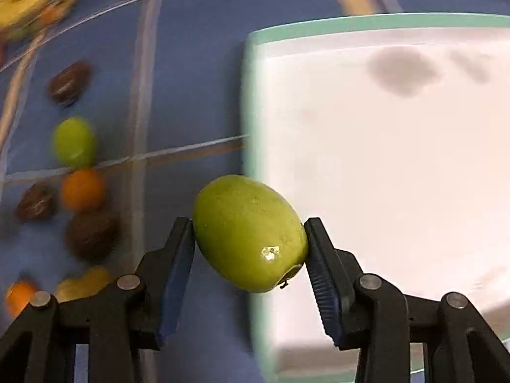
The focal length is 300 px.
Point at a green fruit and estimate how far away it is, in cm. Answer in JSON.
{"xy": [251, 235], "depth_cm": 9.7}
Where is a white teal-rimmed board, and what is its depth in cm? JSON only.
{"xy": [447, 148], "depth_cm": 17.4}
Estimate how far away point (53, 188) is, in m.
0.236
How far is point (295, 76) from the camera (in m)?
0.225
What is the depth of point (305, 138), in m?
0.202
